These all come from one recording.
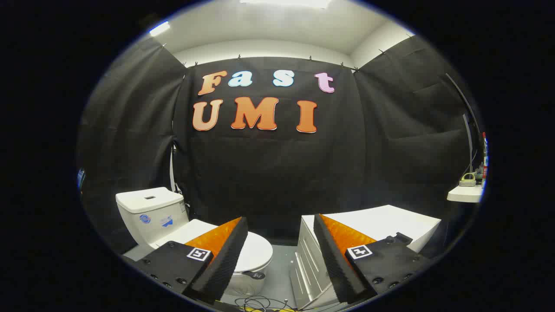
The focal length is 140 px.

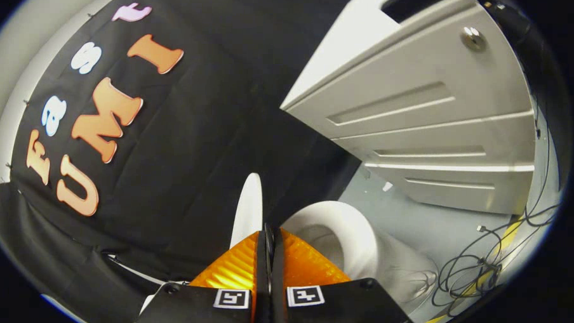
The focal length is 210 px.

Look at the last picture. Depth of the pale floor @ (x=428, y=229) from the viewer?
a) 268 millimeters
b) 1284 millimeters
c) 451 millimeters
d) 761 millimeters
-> c)
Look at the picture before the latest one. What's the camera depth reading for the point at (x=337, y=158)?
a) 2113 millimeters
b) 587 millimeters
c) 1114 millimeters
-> c)
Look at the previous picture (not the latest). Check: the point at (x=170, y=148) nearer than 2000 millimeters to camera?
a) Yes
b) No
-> a)
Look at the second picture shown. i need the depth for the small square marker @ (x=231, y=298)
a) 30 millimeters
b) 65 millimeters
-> b)
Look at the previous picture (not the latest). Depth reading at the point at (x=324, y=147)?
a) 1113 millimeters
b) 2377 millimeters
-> a)
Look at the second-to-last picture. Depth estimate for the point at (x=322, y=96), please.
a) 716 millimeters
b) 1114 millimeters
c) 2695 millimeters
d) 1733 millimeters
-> b)
